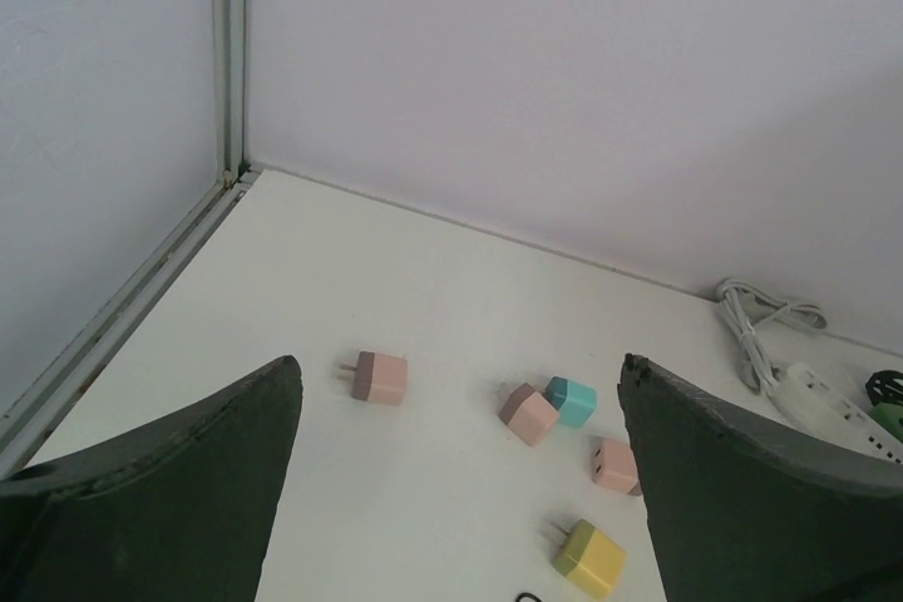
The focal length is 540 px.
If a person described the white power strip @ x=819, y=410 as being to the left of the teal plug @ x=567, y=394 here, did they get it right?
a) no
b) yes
a
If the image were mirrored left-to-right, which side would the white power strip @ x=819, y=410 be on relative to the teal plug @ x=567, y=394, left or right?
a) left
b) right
a
